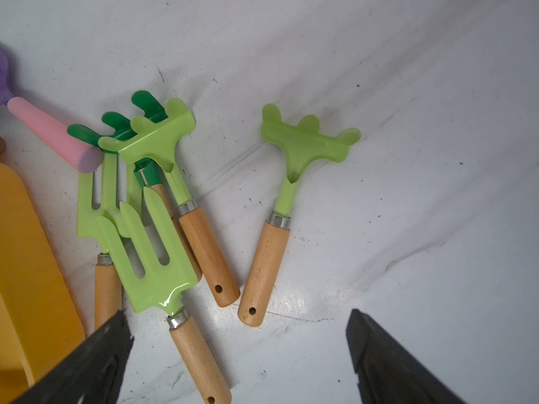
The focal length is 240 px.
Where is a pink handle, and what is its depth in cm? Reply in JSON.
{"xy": [81, 154], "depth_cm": 21.0}
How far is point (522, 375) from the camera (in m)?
0.184
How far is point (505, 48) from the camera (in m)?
0.179
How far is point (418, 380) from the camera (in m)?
0.063
